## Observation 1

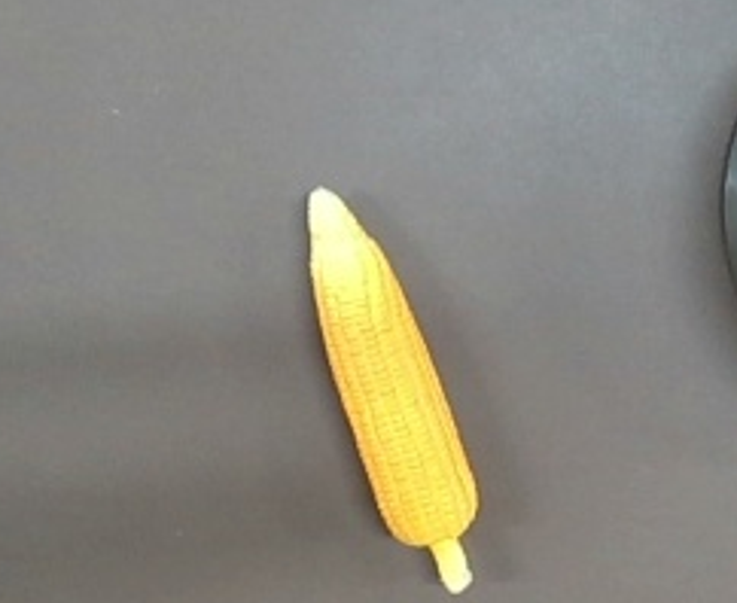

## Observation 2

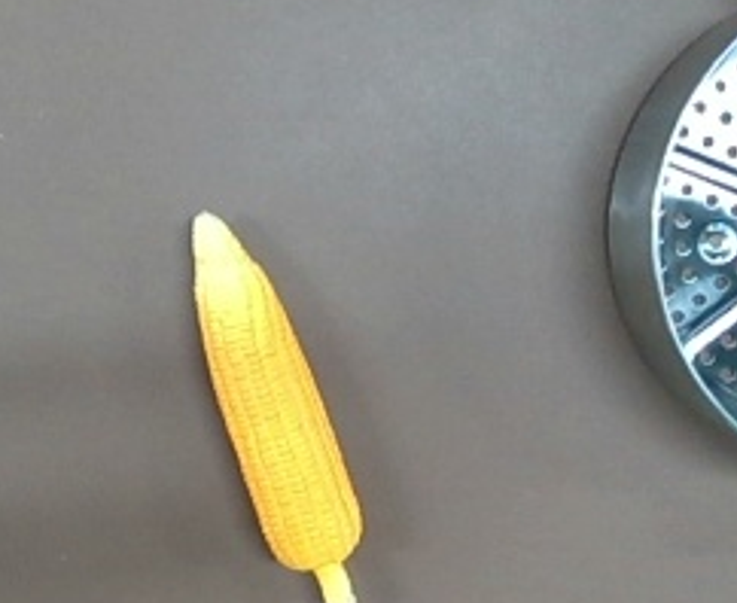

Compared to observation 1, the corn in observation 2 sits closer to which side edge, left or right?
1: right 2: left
2
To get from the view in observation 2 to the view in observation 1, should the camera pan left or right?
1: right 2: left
2
